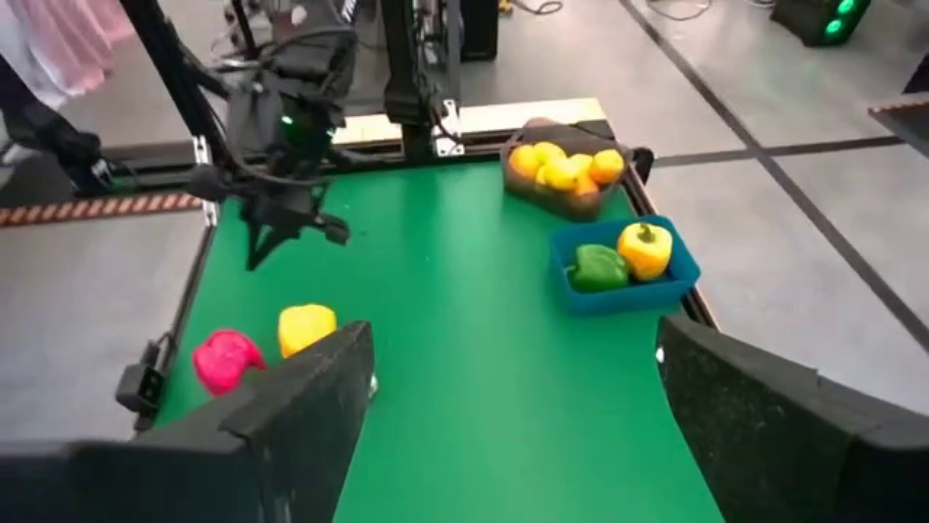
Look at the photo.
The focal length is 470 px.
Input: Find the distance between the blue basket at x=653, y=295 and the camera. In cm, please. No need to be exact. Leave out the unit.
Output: 65
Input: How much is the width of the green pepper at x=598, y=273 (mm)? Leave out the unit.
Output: 78
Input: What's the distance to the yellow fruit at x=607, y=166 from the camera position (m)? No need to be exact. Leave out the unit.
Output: 0.74
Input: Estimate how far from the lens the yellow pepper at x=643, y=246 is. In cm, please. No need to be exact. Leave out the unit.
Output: 65
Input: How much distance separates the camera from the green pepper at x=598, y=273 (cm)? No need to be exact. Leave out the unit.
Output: 63
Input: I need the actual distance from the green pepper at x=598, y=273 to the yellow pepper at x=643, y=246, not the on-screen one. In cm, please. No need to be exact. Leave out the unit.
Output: 8
